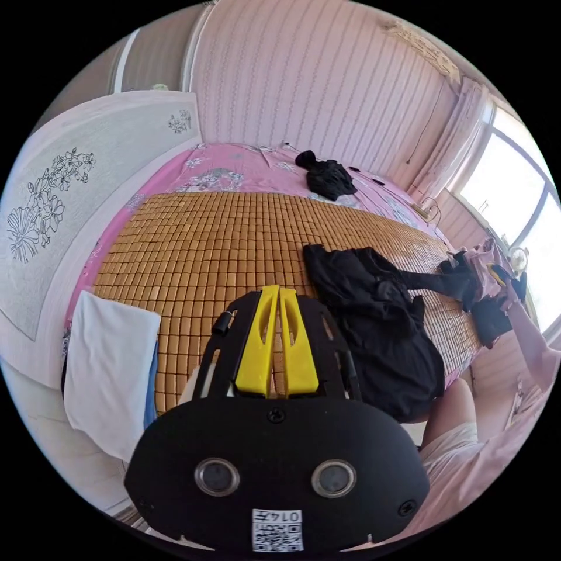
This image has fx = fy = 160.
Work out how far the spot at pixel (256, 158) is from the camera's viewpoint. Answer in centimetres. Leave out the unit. 92.5
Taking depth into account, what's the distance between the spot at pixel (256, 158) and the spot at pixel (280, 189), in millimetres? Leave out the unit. 521
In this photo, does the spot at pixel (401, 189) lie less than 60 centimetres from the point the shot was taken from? No.
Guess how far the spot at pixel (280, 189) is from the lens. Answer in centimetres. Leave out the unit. 68.7
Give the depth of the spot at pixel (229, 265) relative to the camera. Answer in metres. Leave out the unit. 0.406
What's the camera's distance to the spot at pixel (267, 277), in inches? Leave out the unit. 16.0
